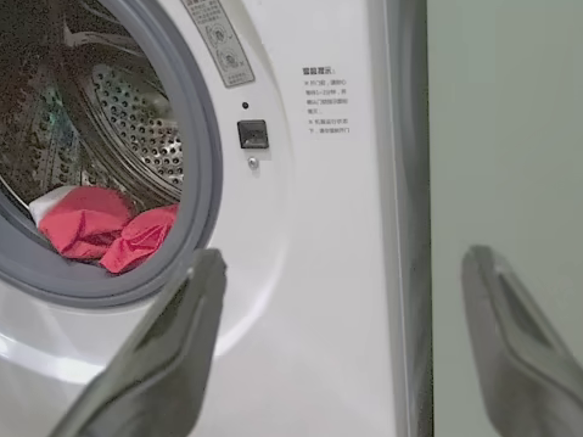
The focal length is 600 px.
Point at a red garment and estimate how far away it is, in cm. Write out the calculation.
Location: (82, 223)
Endpoints: (58, 251), (117, 192)
Apparent size = √((117 − 58)² + (251 − 192)²) = 83 px
Actual size ≈ 8.7 cm
Distance from the camera = focal length × actual size ÷ apparent size = 600 × 8.7 ÷ 83 = 62.9 cm
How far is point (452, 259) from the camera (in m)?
0.470
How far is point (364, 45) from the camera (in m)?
0.402
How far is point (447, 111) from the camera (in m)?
0.421
